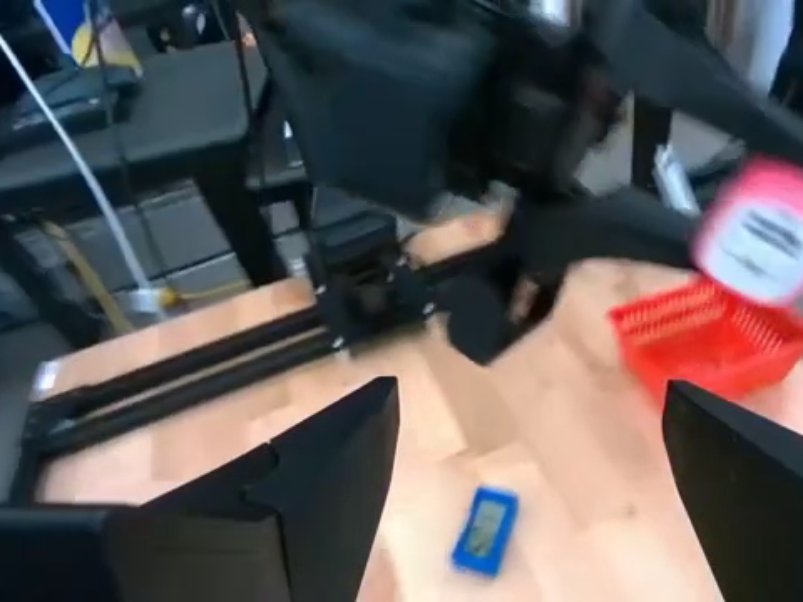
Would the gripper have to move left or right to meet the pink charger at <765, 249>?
right
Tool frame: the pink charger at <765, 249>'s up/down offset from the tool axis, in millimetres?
up by 22 millimetres
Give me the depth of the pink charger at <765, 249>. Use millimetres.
137 millimetres
